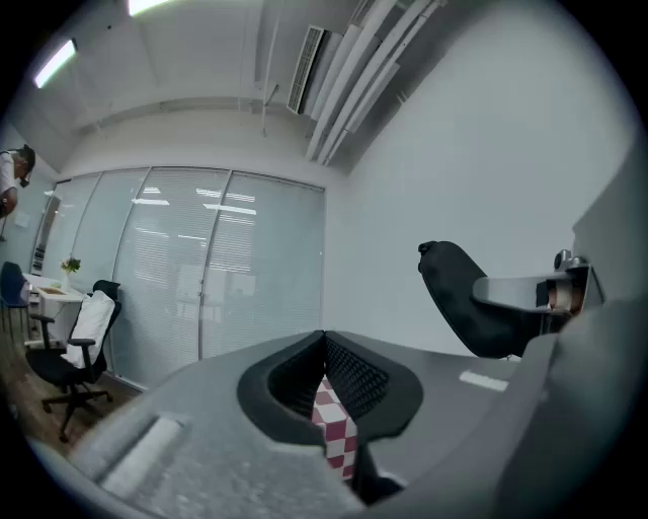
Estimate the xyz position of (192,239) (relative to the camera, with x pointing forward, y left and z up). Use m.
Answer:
(1.114, 1.174, 0.174)

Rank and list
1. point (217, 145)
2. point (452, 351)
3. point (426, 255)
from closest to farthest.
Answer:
point (426, 255)
point (452, 351)
point (217, 145)

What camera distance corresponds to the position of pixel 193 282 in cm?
106.1

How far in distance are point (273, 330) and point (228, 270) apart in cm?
65.7

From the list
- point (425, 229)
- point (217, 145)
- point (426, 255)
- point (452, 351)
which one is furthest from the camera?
point (217, 145)

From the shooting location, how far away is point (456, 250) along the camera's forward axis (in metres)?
0.17

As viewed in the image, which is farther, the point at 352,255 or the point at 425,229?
the point at 352,255

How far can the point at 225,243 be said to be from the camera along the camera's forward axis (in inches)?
48.04

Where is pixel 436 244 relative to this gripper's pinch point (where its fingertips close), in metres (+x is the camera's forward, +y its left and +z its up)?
(0.076, -0.149, 0.074)

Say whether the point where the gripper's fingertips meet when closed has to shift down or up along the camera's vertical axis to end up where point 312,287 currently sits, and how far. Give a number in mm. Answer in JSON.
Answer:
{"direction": "down", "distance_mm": 211}

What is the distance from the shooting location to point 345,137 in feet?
5.90

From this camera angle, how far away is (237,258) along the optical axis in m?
1.23

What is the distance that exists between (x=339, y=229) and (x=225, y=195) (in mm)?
1224

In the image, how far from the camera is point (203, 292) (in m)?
1.08

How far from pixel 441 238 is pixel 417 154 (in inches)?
24.33

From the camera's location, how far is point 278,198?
1471mm

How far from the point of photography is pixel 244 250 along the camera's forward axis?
126.8 cm

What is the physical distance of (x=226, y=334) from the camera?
1081 mm

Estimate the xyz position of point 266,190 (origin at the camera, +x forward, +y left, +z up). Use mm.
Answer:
(1444, 594, 714)

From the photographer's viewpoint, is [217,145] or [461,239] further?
[217,145]

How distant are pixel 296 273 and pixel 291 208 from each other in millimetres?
661

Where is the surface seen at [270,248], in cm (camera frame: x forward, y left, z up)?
(135.1, 49.0, 9.5)

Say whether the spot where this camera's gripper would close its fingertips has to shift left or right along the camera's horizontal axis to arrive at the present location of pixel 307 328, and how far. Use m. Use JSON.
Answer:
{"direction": "left", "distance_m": 0.165}

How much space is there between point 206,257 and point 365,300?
55.20 inches

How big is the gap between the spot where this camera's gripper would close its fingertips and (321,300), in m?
1.34

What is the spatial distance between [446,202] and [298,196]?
4.386 ft

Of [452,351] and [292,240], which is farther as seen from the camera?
[292,240]
